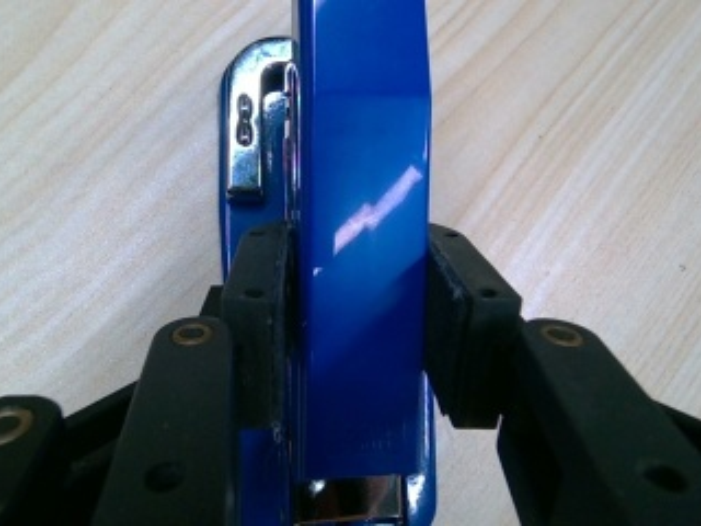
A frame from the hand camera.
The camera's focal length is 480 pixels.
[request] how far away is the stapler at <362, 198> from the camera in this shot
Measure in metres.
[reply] 0.090 metres
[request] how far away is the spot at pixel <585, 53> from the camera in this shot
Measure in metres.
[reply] 0.171 metres
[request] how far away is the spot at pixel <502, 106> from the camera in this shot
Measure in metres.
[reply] 0.159 metres
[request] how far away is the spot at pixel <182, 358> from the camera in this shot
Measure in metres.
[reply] 0.065 metres
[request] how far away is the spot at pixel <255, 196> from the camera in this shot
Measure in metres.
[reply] 0.123 metres
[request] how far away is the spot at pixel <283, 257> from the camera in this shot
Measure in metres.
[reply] 0.089 metres
